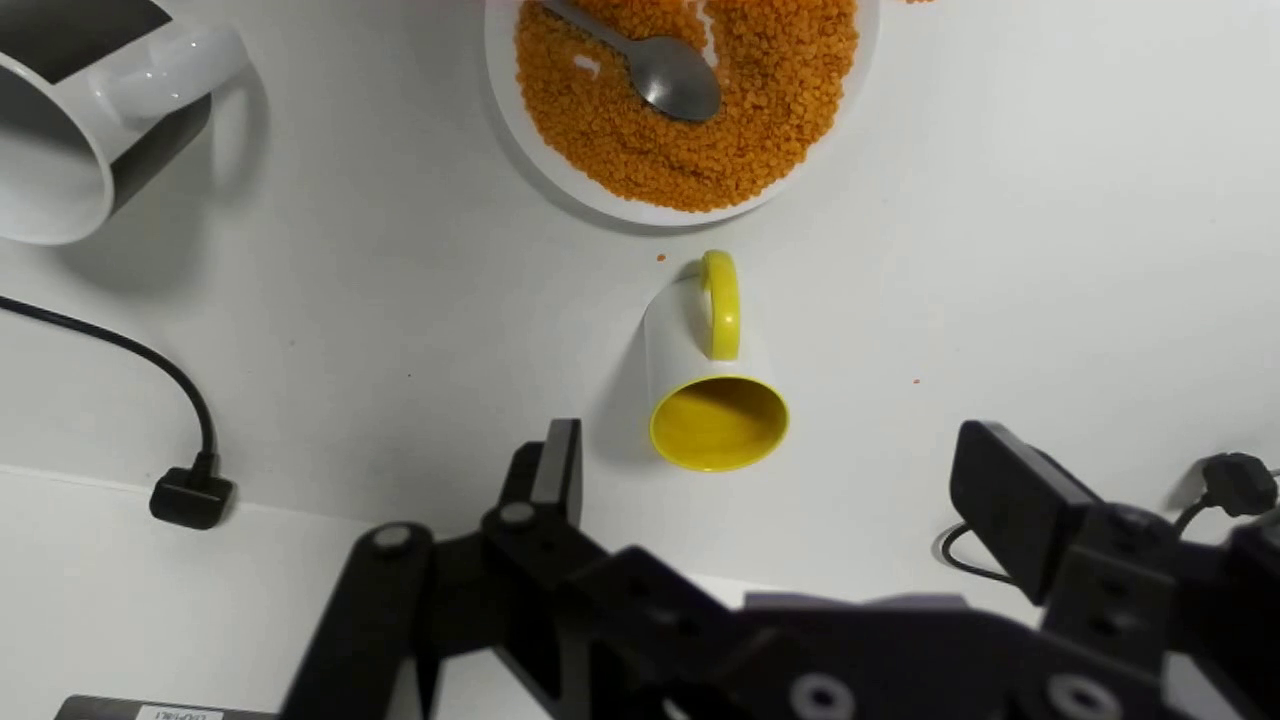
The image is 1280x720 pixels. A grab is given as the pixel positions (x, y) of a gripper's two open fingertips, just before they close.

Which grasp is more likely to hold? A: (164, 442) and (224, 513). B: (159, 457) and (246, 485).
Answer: B

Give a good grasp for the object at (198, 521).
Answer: [[146, 464], [253, 485]]

